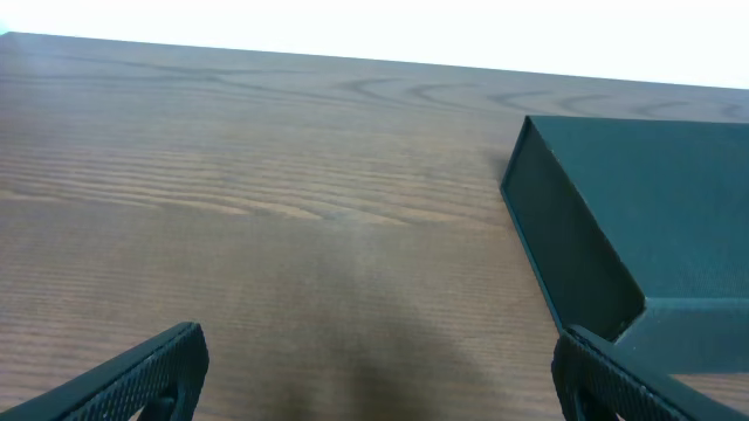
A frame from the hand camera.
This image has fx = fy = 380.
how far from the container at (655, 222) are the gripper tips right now 214 mm.
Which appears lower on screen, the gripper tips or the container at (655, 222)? The gripper tips.
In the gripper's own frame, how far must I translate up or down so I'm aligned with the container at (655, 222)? Down by 33 mm.
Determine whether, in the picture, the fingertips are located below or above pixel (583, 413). Above.
